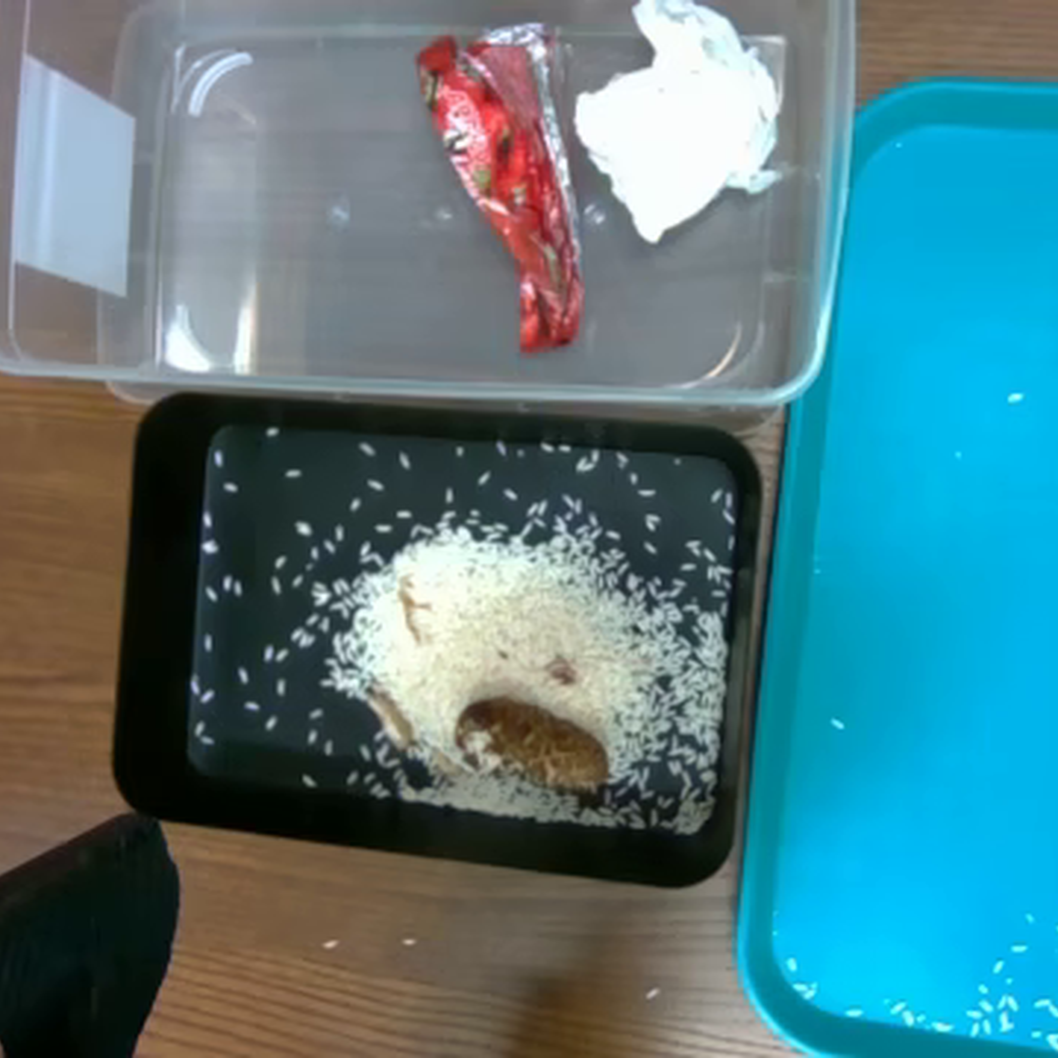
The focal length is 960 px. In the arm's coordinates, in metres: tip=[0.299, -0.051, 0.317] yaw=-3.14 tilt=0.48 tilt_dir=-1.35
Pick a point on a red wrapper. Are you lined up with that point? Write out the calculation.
Red wrapper: pixel (486, 83)
Going straight down, the gripper lands at: (711, 617)
Error right in the image ≈ -0.095 m
Error up in the image ≈ 0.222 m
Image right, in the arm's axes = (cos(yaw), sin(yaw)) = (cos(-3.14), sin(-3.14)) = (-1.000, -0.002)
Image up, in the arm's axes = (-sin(yaw), cos(yaw)) = (0.002, -1.000)
Move = error right · image right + error up · image up = -0.095 · (-1.000, -0.002) + 0.222 · (0.002, -1.000) = (0.095, -0.222) m
Goal = tip + move = (0.299, -0.051) + (0.095, -0.222) = (0.394, -0.273) m
Distance to move = √(0.095² + (-0.222)²) = 0.241 m
Lined up (within 0.02 m)? 0.241 ≥ 0.02, so no
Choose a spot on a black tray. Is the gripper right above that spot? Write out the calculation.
Black tray: pixel (257, 783)
Going straight down, the gripper lands at: (711, 617)
Error right in the image ≈ -0.209 m
Error up in the image ≈ -0.082 m
Image right, in the arm's axes = (cos(yaw), sin(yaw)) = (cos(-3.14), sin(-3.14)) = (-1.000, -0.002)
Image up, in the arm's axes = (-sin(yaw), cos(yaw)) = (0.002, -1.000)
Move = error right · image right + error up · image up = -0.209 · (-1.000, -0.002) + (-0.082) · (0.002, -1.000) = (0.209, 0.082) m
Goal = tip + move = (0.299, -0.051) + (0.209, 0.082) = (0.508, 0.031) m
Distance to move = √(0.209² + 0.082²) = 0.225 m
Lined up (within 0.02 m)? 0.225 ≥ 0.02, so no
